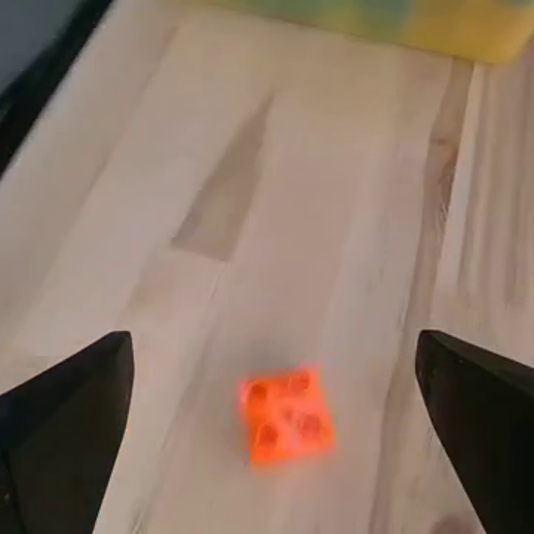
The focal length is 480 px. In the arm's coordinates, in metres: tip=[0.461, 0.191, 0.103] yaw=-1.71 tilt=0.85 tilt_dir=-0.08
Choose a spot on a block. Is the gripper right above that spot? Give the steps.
Block: at (284, 416)
Spot straight below the gripper: (278, 418)
Offset right in the image ≈ 0.002 m
Offset up in the image ≈ 0.001 m
Image right, in the arm's axes = (cos(yaw), sin(yaw)) = (cos(-1.71), sin(-1.71)) = (-0.139, -0.990)
Image up, in the arm's axes = (-sin(yaw), cos(yaw)) = (0.990, -0.139)
Move = offset right × image right + offset up × image up = 0.002 × (-0.139, -0.990) + 0.001 × (0.990, -0.139) = (0.001, -0.002) m
Goal = tip + move = (0.461, 0.191) + (0.001, -0.002) = (0.462, 0.189) m
Distance to move = √(0.001² + (-0.002)²) = 0.002 m
Lined up (within 0.02 m)? 0.002 < 0.02, so yes
